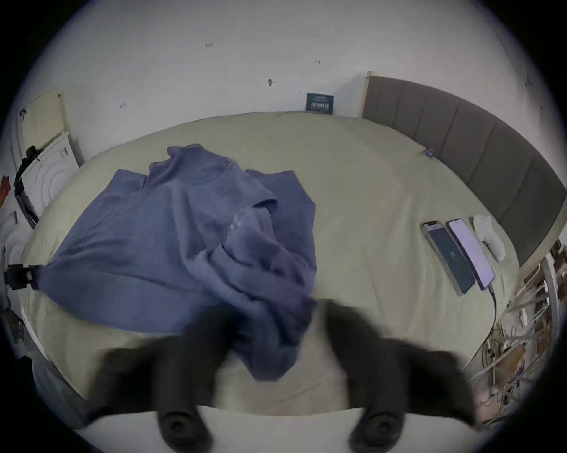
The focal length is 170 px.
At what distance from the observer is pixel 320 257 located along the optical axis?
0.645 feet

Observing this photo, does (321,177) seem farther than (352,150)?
No

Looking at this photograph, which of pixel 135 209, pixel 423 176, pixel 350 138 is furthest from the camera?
pixel 350 138

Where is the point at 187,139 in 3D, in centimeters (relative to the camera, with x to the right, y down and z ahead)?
(-33.9, -30.7, 48.0)

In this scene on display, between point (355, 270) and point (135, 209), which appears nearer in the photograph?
point (355, 270)

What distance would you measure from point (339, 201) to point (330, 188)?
0.035m

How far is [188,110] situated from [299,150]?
2.835 ft

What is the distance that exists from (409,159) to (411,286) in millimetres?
419

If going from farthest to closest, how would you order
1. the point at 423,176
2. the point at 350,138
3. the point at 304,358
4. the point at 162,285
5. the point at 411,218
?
1. the point at 350,138
2. the point at 423,176
3. the point at 411,218
4. the point at 162,285
5. the point at 304,358

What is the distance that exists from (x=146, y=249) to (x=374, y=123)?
1001 millimetres

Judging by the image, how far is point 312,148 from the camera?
1.312 ft

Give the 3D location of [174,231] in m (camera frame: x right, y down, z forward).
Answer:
(-0.188, 0.009, 0.250)

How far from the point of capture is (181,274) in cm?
21.0

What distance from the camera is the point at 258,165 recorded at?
32.7 cm

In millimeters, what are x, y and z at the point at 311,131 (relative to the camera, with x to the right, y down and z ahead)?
(97, -327, 511)

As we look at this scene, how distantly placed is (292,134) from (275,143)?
0.100m

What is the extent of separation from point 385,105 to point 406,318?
0.957 m

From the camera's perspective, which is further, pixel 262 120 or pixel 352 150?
pixel 262 120

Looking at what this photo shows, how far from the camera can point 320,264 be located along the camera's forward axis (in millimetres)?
191

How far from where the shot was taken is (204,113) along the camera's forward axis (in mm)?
779

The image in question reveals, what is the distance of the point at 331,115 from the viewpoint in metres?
0.774

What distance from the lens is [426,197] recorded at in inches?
11.10

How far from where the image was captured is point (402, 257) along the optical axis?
19.6 centimetres
